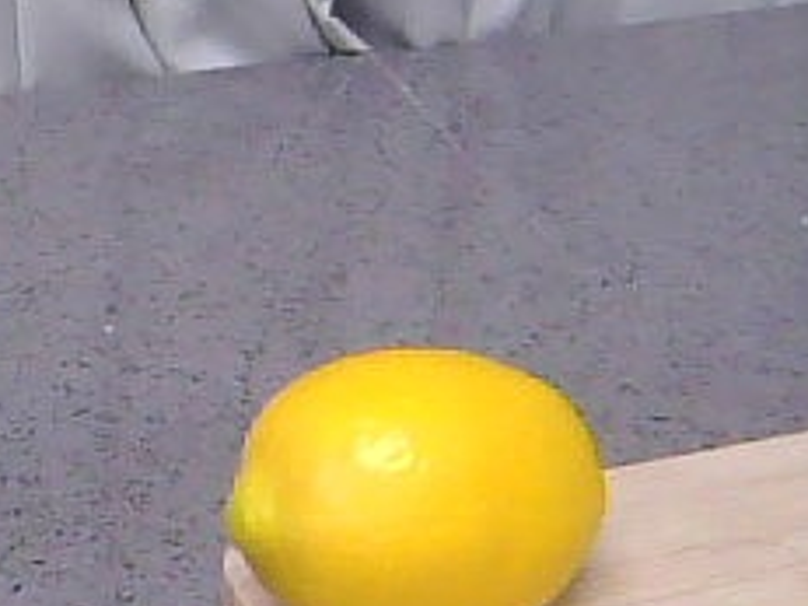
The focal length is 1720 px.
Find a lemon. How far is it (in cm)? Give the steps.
Position in the image: (414, 506)
Edges: (232, 497), (606, 497)
Size in pixels = 606 - 232 = 374 px
Physical size ~ 8.0 cm
Depth = focal length * physical size / size in pixels = 1720 * 8.0 / 374 = 36.8 cm
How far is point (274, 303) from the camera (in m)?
0.553
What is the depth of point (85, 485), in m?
0.469
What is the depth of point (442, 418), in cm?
35.2
